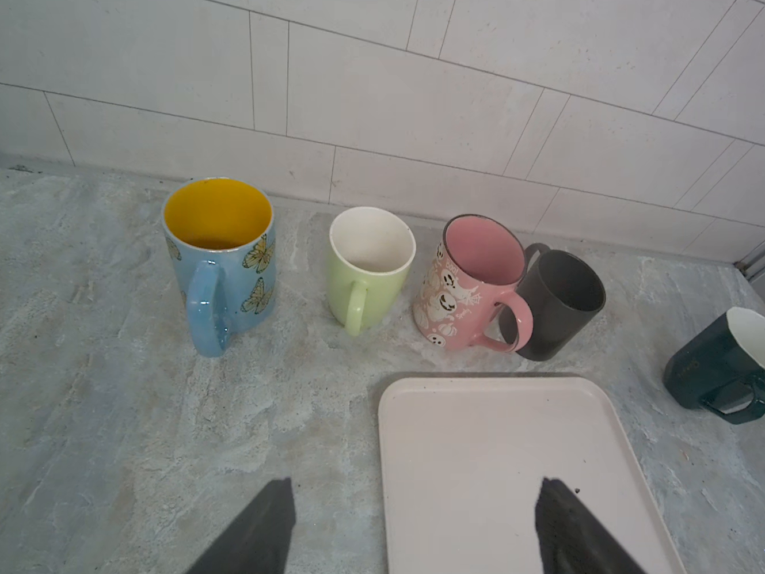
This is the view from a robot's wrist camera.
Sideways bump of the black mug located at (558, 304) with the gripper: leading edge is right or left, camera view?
right
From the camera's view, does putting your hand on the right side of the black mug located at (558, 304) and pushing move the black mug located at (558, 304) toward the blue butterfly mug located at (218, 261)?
yes
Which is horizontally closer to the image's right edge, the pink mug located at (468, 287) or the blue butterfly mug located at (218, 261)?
the pink mug
